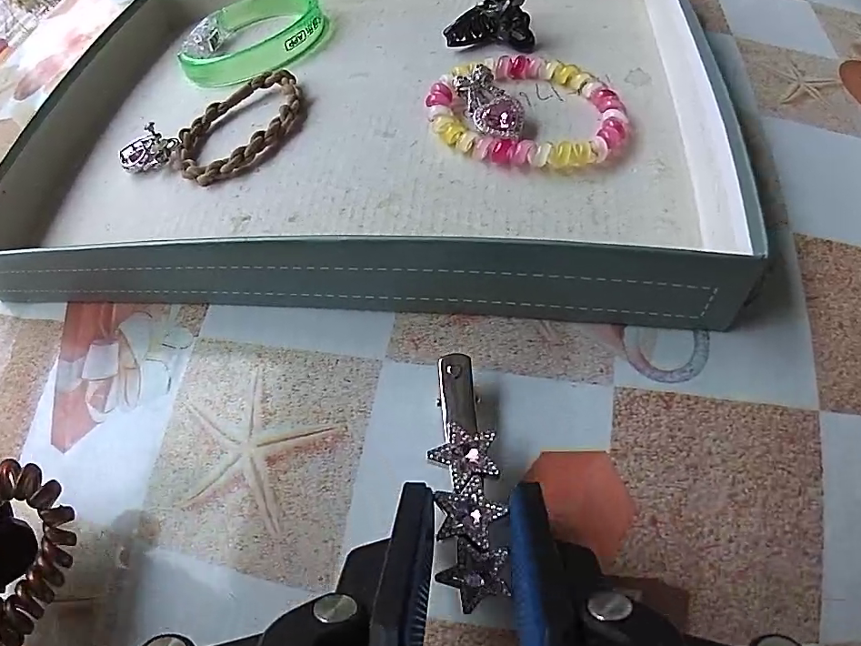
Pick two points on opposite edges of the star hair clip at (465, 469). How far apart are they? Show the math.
Actual size ≈ 6.4 cm
Edges: (458, 353), (475, 608)
Size in pixels = sqrt((475 - 458)^2 + (608 - 353)^2) = 256 px
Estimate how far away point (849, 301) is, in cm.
15.3
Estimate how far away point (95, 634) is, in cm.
12.3
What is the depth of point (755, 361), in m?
0.15
